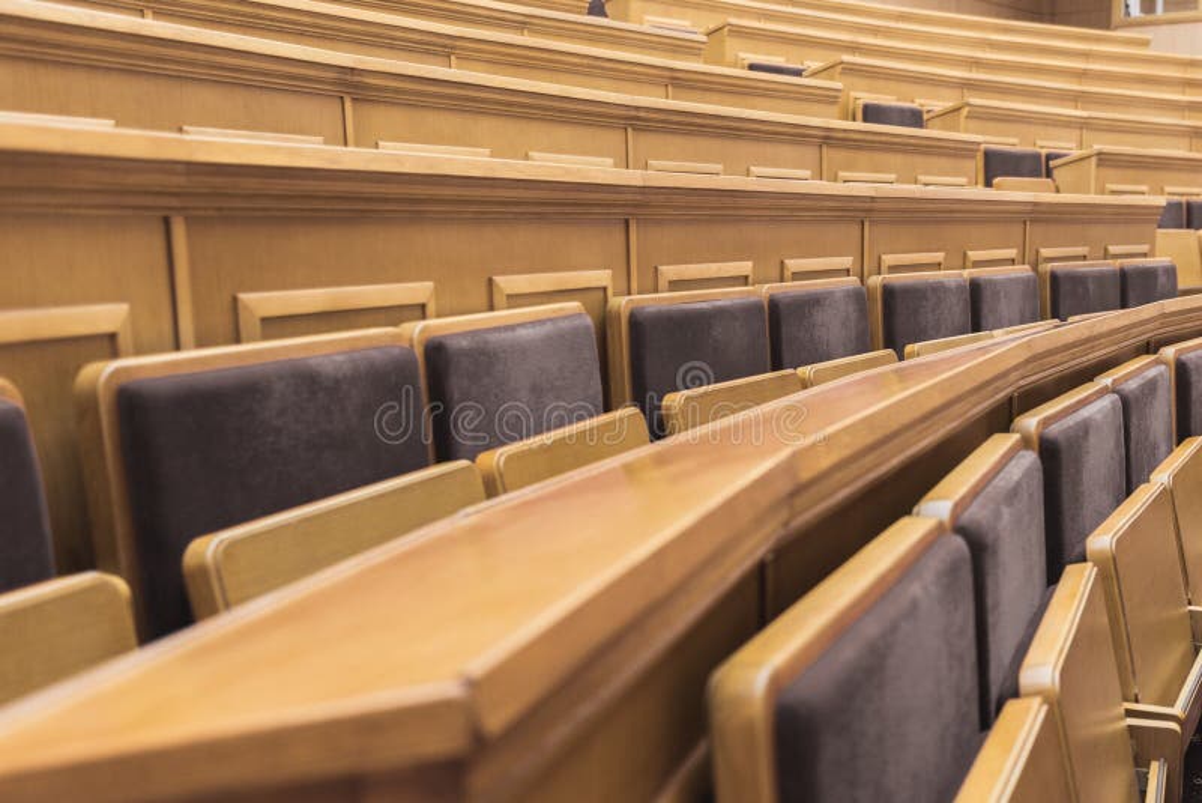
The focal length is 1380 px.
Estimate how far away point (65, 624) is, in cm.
158.6
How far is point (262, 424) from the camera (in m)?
1.935
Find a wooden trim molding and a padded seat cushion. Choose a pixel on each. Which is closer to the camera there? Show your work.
Wooden trim molding: at (328, 303), depth ≈ 229.0 cm
Padded seat cushion: at (256, 448), depth ≈ 192.1 cm
Compare the depths: 192.1 < 229.0
Closer to the camera: padded seat cushion
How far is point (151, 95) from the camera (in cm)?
272.3
